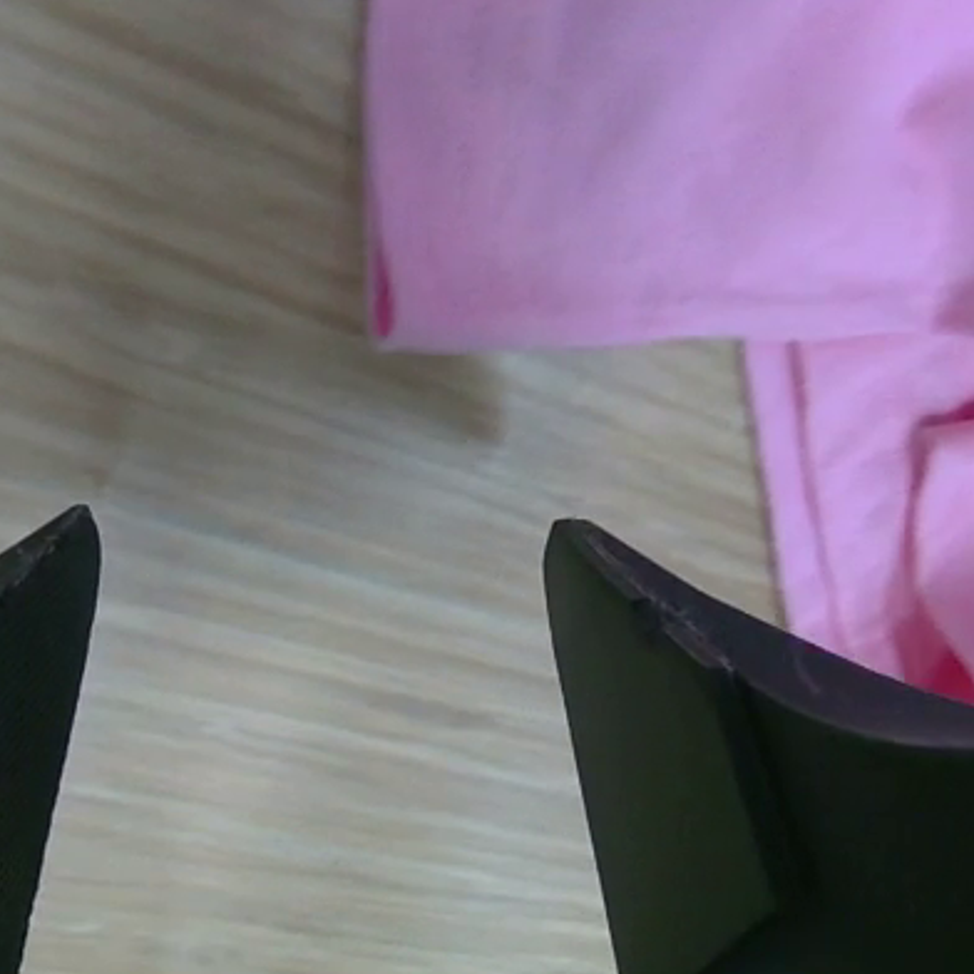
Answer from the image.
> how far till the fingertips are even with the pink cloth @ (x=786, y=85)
5 centimeters.
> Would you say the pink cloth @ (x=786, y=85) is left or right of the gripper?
Right.
